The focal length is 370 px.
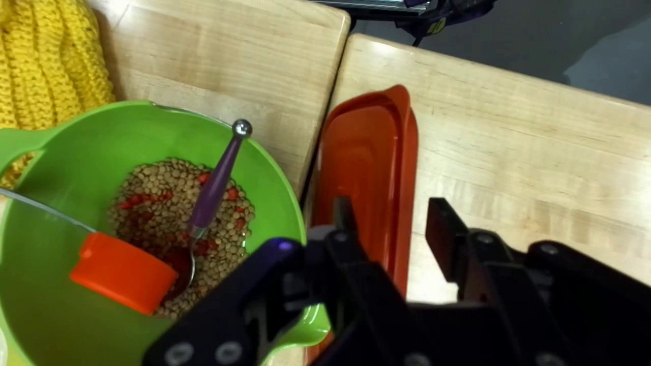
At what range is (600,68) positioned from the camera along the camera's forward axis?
113.7cm

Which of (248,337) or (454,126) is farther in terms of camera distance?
(454,126)

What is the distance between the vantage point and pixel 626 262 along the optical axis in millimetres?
316

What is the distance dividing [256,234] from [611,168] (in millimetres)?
303

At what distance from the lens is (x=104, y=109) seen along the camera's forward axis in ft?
0.728

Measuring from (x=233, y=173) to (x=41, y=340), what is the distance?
16.0 centimetres

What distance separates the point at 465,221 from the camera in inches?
12.38

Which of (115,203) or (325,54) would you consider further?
(325,54)

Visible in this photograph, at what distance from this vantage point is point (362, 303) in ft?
0.287

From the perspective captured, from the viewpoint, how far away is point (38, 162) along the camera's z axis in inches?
8.98

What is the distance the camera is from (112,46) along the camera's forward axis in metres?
0.314

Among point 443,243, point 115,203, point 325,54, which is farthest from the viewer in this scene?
point 325,54

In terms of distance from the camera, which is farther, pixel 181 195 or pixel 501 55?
pixel 501 55

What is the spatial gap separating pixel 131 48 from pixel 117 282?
196 millimetres

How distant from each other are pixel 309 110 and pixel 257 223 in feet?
0.341

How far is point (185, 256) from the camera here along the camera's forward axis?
28.3cm

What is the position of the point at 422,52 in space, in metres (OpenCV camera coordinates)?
(0.082, -0.111, 0.318)

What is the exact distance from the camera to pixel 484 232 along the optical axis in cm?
13.2

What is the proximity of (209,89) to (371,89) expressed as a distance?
136 mm

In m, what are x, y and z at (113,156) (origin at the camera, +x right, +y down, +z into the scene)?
(-0.153, -0.019, 0.269)

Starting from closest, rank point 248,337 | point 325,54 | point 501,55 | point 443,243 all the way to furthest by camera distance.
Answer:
point 248,337, point 443,243, point 325,54, point 501,55

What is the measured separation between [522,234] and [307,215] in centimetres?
18.2

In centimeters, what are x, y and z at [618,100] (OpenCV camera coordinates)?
(25.0, -7.0, 32.0)
